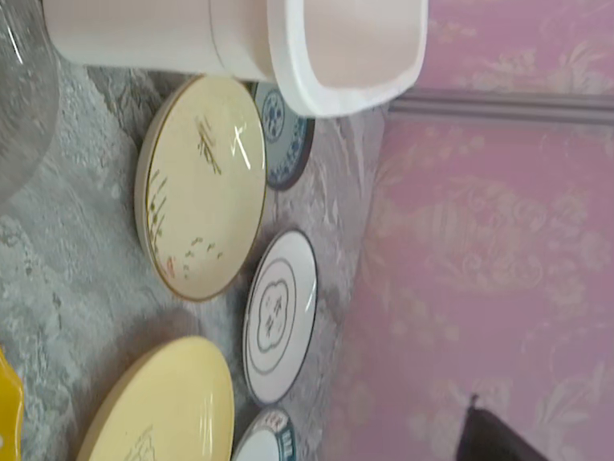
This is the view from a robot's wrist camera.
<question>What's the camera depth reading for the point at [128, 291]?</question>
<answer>Approximately 412 millimeters.</answer>
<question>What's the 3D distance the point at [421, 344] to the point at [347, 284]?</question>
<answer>Approximately 141 millimeters.</answer>
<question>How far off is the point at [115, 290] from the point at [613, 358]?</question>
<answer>Approximately 700 millimeters.</answer>
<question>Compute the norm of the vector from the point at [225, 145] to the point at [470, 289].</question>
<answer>Approximately 551 millimeters.</answer>
